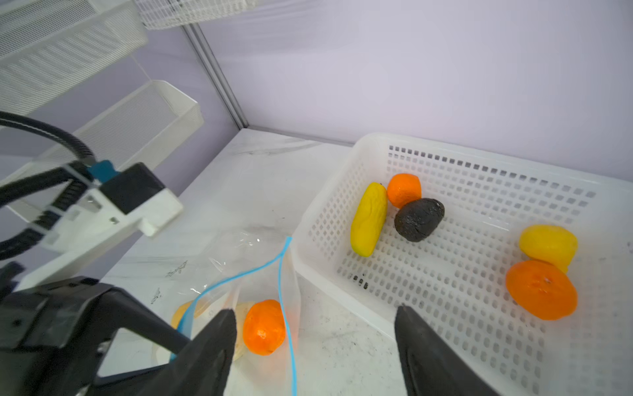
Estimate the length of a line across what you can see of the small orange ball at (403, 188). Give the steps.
Actual span ≈ 5.7 cm
Edges: (387, 197), (419, 181)
Span in pixels = √((419 - 387)² + (197 - 181)²) = 36 px
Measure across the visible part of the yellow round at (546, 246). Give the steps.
Actual span ≈ 4.5 cm
Edges: (541, 260), (556, 225)
Span in pixels = √((556 - 541)² + (260 - 225)²) = 38 px
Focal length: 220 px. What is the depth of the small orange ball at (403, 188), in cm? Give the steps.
Distance from the camera = focal length × actual span / span in pixels = 220 × 5.7 / 36 = 34.8 cm
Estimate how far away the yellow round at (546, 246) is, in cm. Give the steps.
Distance from the camera = focal length × actual span / span in pixels = 220 × 4.5 / 38 = 26.1 cm
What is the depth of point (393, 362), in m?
0.286
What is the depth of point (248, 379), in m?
0.315
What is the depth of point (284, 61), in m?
0.508
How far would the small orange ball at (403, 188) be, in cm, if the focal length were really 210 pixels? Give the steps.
Distance from the camera = focal length × actual span / span in pixels = 210 × 5.7 / 36 = 33.2 cm
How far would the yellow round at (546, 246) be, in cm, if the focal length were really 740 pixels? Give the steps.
Distance from the camera = focal length × actual span / span in pixels = 740 × 4.5 / 38 = 87.6 cm
